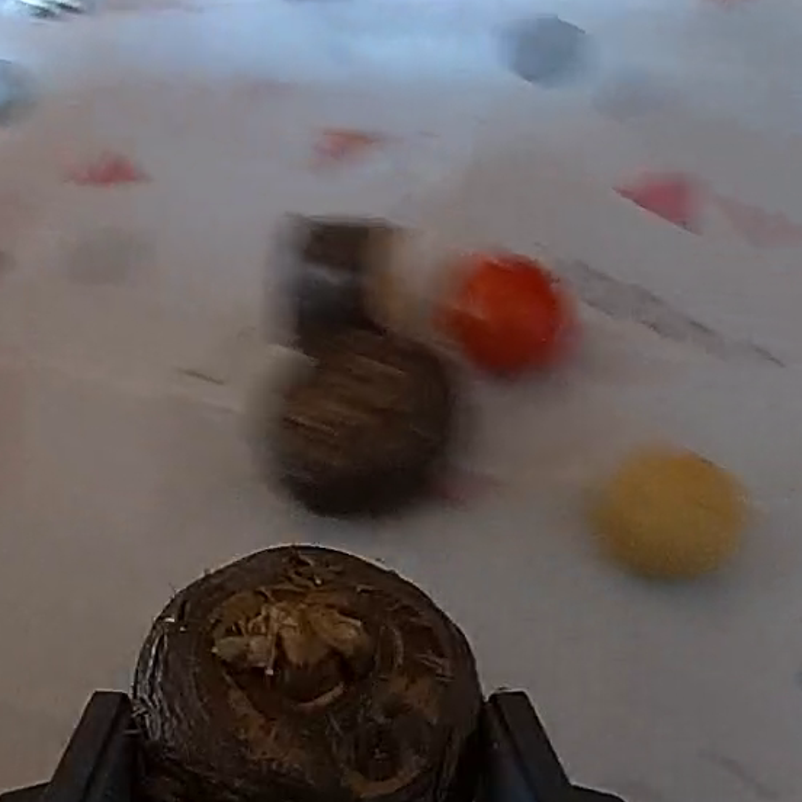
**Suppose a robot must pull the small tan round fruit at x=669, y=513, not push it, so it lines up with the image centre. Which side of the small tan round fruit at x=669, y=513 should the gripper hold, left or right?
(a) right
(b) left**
b

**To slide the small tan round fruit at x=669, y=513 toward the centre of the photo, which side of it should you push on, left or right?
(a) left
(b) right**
b

